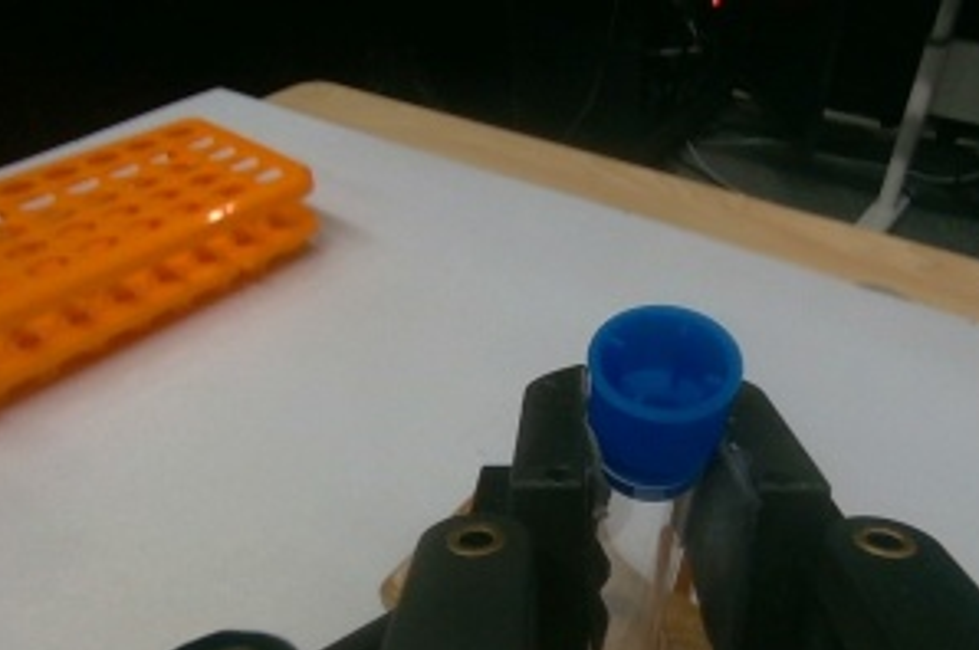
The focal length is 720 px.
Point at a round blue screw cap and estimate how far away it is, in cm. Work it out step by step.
Pixel: (661, 352)
Edges: (665, 306), (665, 497)
Span in pixels = 497 - 306 = 191 px
Real span ≈ 2.3 cm
Depth = focal length × real span / span in pixels = 720 × 2.3 / 191 = 8.7 cm
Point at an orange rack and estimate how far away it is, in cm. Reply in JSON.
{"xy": [34, 267], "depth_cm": 31.6}
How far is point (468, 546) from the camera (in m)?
0.070
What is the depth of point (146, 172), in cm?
38.3
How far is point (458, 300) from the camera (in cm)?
37.4
